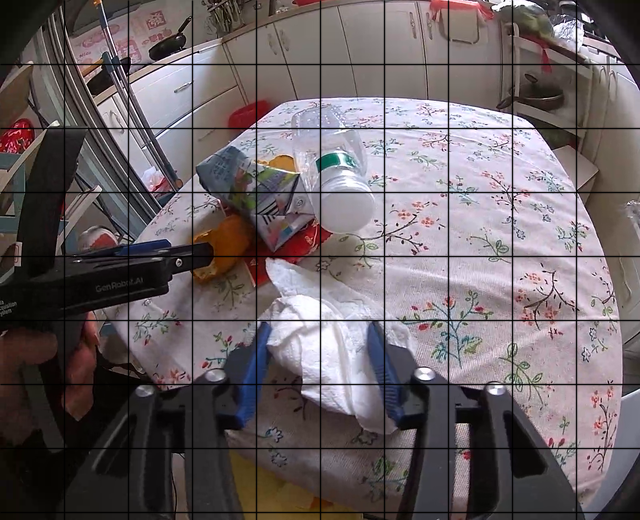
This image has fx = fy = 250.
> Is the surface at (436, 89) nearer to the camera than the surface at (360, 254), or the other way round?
surface at (360, 254)
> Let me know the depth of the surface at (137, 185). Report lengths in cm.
50.2
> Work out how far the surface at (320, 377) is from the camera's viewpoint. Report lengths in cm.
9.9
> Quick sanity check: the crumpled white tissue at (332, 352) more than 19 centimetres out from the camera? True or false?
false
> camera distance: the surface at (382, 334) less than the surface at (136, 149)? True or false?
true
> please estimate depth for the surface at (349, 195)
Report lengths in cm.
14.3
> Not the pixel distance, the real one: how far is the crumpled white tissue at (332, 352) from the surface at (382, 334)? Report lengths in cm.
2.4
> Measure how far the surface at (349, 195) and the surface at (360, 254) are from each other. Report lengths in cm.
4.2
